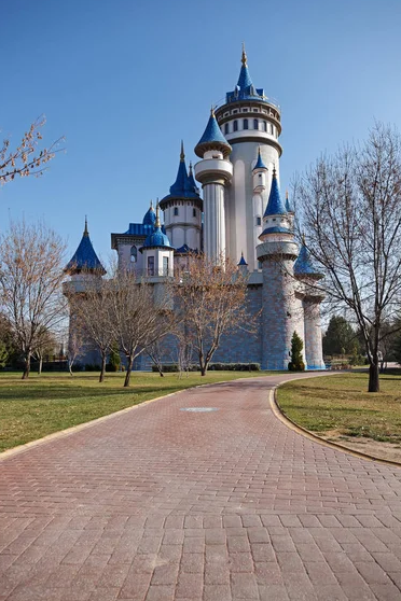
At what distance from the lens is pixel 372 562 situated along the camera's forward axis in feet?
11.0

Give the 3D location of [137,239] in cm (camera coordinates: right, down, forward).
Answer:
(-813, -786, 5782)

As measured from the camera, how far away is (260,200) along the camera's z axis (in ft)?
176

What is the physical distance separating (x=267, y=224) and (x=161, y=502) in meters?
44.0

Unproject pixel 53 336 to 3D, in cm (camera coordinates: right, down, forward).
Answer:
(-1103, 271, 3357)

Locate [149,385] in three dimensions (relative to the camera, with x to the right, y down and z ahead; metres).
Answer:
(-2.69, 4.45, 23.44)

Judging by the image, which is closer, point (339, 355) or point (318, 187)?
point (318, 187)

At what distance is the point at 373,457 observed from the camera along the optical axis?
21.8ft

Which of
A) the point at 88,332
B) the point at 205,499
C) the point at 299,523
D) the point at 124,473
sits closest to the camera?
the point at 299,523

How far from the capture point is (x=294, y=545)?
12.0ft

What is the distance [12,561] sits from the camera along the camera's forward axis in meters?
3.45

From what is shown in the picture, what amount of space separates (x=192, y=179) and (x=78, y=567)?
5975cm

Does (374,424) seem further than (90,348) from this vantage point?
No

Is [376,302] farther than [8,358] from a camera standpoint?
No

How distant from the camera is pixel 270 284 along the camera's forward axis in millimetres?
42698

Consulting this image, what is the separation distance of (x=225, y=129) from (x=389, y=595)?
2319 inches

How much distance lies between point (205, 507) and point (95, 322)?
25.1 m

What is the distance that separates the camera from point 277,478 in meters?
5.69

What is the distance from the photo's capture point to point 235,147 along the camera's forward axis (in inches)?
2173

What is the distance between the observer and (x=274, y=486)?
5.36 meters

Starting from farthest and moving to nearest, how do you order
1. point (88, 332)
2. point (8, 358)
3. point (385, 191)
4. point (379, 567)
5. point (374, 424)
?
point (8, 358) > point (88, 332) > point (385, 191) > point (374, 424) > point (379, 567)

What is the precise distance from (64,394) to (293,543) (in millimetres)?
16089

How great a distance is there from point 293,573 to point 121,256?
55.4m
